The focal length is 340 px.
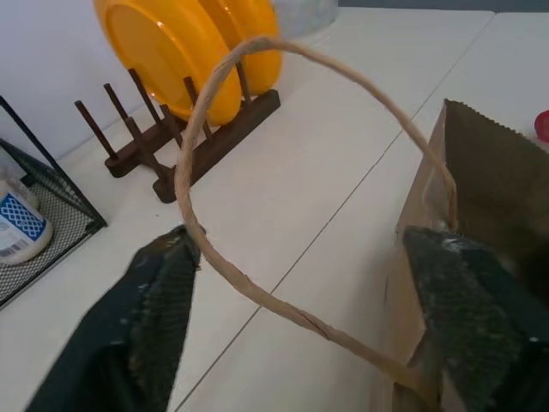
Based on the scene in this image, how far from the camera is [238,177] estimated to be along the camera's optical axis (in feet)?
1.230

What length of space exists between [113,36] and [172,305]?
1.343 ft

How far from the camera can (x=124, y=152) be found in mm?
431

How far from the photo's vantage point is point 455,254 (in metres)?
0.076

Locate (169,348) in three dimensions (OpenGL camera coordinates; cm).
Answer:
(-2.3, -3.1, -7.4)

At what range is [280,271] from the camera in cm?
27.9

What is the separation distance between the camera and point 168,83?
1.305ft

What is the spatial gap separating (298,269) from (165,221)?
0.166 metres

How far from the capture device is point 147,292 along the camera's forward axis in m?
0.067

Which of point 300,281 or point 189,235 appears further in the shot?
point 300,281

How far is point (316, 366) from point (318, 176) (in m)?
0.188

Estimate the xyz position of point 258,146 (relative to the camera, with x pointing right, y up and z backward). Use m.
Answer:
(-0.019, 0.073, -0.407)

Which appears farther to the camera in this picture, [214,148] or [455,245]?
[214,148]

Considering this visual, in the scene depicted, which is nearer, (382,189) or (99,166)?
(382,189)

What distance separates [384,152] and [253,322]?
0.220m

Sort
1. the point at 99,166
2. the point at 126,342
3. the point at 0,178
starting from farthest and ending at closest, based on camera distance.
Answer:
the point at 99,166, the point at 0,178, the point at 126,342

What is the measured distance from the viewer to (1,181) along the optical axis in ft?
1.105

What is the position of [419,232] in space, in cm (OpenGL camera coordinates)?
(4.1, -0.7, -9.6)

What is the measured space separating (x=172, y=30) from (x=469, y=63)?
0.378m

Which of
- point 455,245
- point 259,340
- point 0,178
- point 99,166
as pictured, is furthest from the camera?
point 99,166

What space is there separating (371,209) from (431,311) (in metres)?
0.228

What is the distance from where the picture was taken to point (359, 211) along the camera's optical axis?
30.6 cm

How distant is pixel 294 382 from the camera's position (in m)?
0.215
